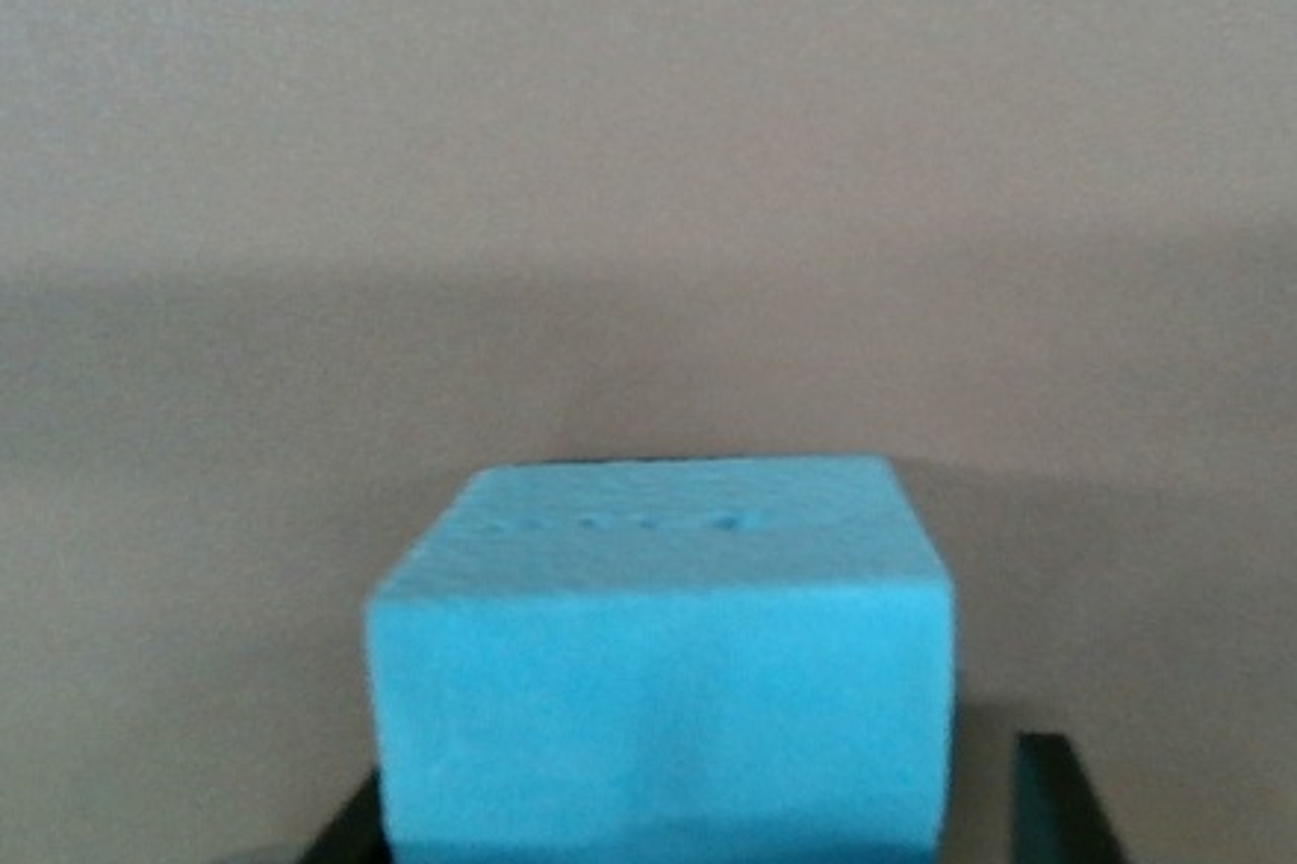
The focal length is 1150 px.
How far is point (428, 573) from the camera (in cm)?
12.0
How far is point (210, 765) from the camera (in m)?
0.184
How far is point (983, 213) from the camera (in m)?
0.159
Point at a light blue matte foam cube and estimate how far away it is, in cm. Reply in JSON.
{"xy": [661, 679], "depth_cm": 11.4}
